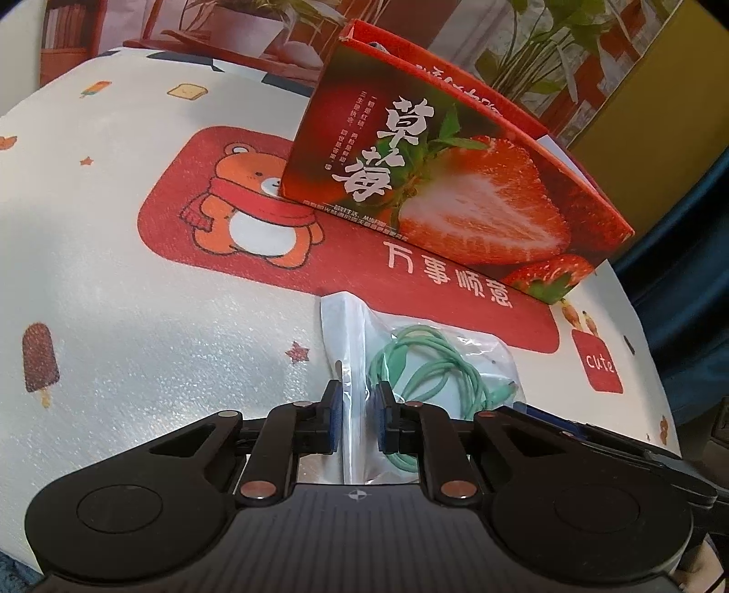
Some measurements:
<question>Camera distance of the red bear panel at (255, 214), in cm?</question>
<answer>21.8 cm.</answer>
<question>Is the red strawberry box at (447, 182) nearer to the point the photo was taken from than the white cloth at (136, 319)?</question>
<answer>No.</answer>
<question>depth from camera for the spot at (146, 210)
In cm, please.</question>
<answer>18.0 cm.</answer>
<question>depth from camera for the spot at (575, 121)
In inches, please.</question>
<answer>21.2 in.</answer>
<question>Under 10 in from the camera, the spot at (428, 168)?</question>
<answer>Yes.</answer>
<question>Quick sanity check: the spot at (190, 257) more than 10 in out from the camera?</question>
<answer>No.</answer>
